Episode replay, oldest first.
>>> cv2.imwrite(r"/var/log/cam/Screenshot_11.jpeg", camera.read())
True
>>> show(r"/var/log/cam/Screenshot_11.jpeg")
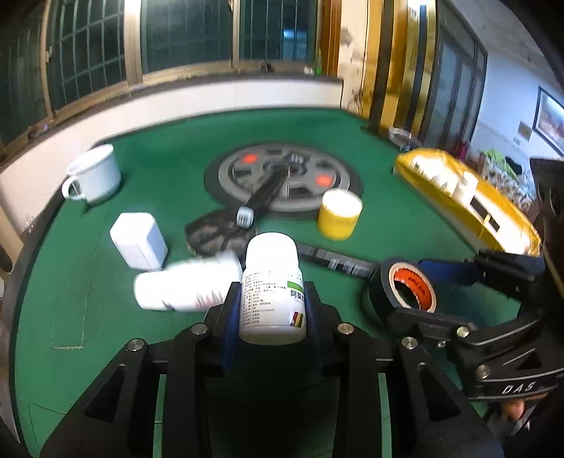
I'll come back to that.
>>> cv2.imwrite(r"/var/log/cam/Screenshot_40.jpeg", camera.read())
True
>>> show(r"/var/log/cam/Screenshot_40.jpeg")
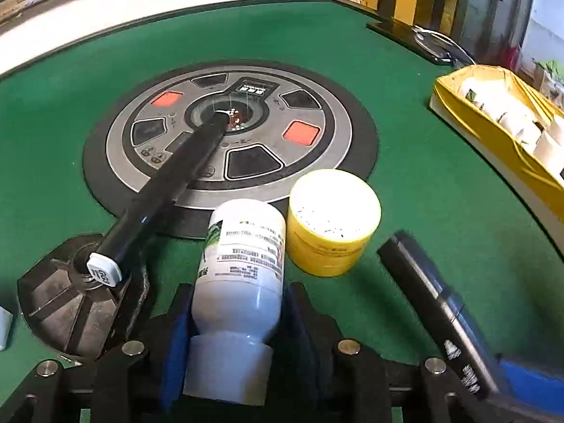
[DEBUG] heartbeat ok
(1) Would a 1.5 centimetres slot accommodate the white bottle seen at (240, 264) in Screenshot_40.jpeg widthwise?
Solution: no
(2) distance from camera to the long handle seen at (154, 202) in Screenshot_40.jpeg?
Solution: ~12.3 centimetres
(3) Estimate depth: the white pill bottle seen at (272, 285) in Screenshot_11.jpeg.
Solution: ~10.0 centimetres
